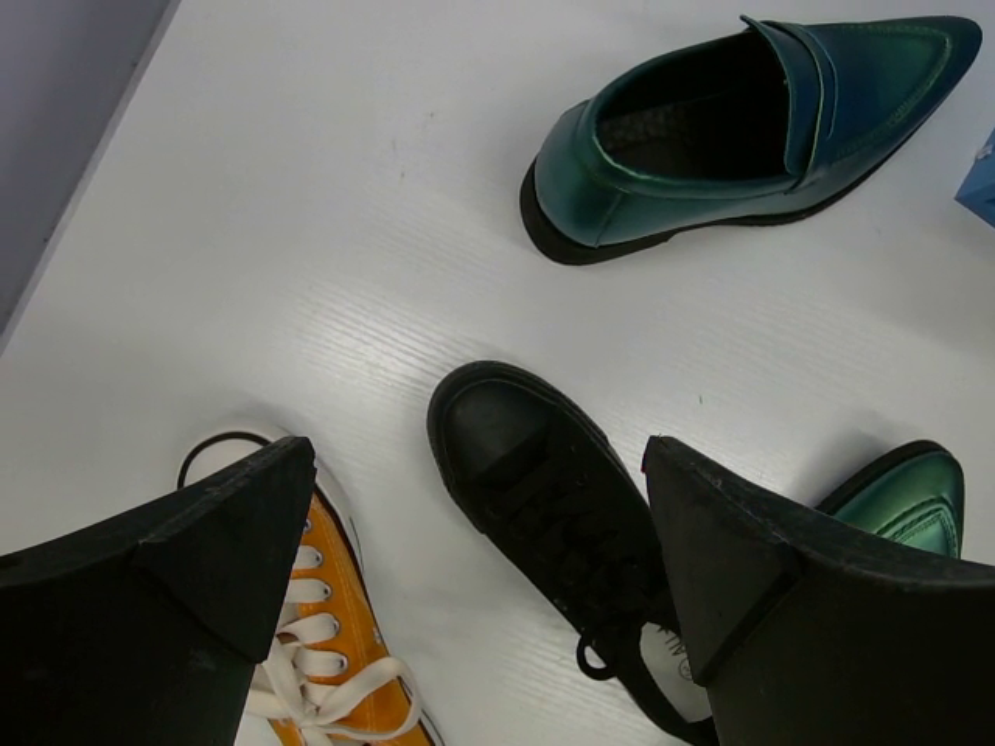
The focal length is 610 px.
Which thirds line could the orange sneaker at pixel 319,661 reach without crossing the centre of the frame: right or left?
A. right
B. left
B
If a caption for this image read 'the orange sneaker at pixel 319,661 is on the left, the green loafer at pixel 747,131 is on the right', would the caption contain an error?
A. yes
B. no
B
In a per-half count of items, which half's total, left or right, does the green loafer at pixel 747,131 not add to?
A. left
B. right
A
